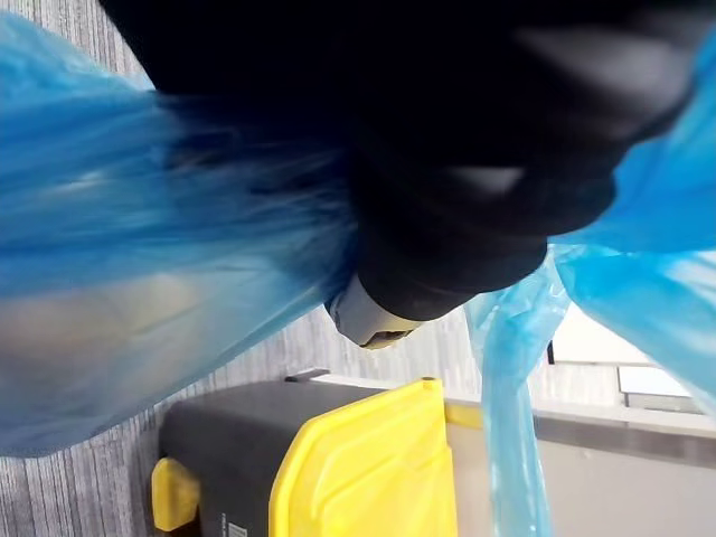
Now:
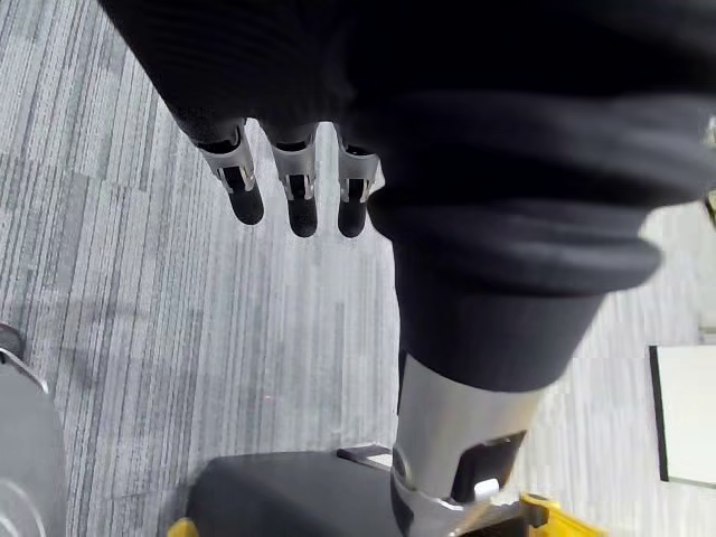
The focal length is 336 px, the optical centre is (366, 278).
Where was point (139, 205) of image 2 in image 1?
hidden
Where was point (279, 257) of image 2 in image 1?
hidden
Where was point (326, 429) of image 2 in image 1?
[273, 363]
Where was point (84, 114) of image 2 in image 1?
out of view
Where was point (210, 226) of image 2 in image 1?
hidden
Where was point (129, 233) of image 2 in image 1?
hidden
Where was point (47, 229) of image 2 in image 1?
out of view
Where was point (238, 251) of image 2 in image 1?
hidden
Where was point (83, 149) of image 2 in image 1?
out of view
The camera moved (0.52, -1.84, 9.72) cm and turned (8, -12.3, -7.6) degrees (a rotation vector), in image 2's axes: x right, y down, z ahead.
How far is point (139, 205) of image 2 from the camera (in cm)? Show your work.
In image 1: hidden, so can't triangulate
Estimated depth: about 51.6 cm
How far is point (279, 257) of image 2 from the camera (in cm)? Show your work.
In image 1: hidden, so can't triangulate
Estimated depth: about 64.3 cm
